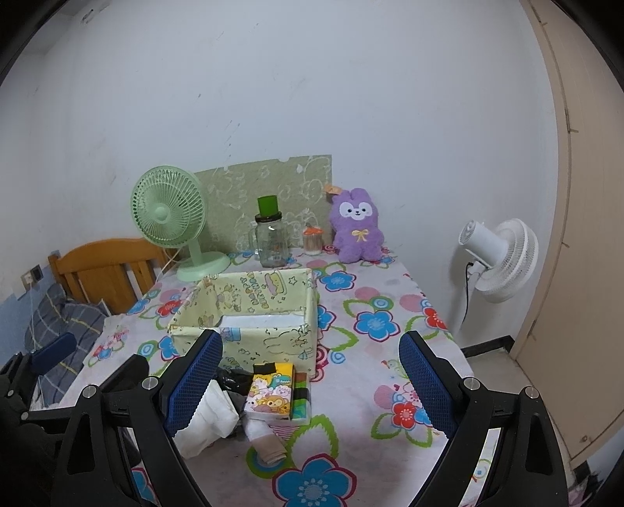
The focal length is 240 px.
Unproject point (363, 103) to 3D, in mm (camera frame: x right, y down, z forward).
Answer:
(157, -479, 574)

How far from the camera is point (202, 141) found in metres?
0.614

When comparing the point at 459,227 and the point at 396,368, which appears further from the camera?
the point at 459,227

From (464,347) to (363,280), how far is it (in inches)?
36.23

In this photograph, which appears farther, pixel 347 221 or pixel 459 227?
pixel 459 227

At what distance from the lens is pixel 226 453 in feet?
0.669

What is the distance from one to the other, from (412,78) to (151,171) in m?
0.782

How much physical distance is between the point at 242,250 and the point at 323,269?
1.018 ft

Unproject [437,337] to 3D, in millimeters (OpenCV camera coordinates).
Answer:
(210, 116, 345)

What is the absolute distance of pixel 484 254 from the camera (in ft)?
1.927

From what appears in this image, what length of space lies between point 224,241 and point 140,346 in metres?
0.462

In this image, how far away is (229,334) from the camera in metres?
0.270

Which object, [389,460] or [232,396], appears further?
[232,396]

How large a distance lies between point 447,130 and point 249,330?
80.3 cm

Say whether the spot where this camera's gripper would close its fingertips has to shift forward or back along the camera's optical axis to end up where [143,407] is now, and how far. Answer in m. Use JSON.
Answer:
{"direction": "back", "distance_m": 0.076}

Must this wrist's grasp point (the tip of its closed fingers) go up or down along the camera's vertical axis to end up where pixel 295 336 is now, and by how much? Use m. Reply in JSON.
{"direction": "down", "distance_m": 0.043}

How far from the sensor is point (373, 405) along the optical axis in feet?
0.846

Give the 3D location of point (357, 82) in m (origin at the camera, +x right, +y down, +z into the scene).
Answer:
(0.141, -0.542, 0.543)

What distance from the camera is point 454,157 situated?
0.631m

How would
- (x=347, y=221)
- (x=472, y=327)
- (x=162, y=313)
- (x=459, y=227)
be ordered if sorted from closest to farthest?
(x=162, y=313)
(x=347, y=221)
(x=459, y=227)
(x=472, y=327)

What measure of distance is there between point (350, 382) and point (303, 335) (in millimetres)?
103

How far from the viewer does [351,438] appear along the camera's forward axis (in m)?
0.219

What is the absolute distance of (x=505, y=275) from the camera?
0.530 m

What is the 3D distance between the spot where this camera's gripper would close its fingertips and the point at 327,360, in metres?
0.233

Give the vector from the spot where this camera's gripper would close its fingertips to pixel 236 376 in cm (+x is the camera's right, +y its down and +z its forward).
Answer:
(-9.1, 9.8, 13.6)

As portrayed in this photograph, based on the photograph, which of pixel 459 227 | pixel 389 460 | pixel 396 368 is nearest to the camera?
pixel 389 460

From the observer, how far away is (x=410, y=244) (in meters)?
0.766
